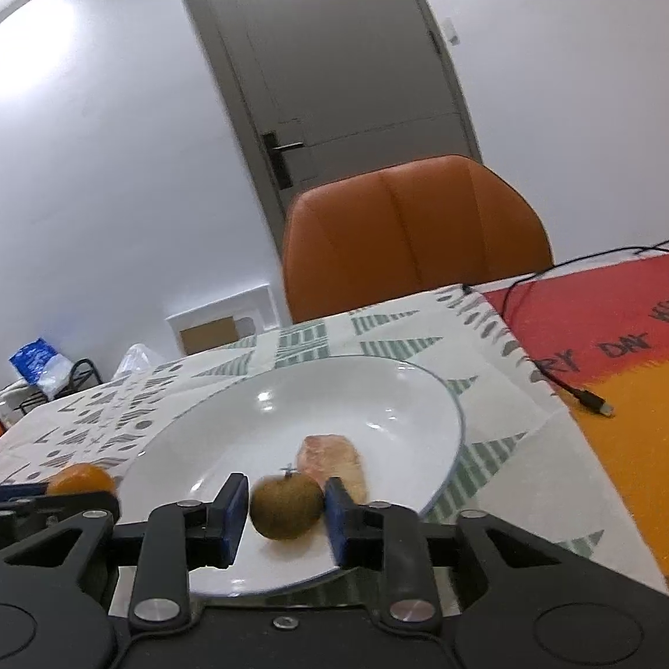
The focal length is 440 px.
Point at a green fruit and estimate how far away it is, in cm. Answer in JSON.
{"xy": [288, 504], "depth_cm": 12.3}
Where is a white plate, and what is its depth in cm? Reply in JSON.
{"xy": [404, 423], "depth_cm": 24.9}
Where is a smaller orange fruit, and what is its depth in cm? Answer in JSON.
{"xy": [80, 478], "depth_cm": 18.6}
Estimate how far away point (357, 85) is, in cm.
133.5
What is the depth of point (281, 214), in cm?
158.7
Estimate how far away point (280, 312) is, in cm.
173.5
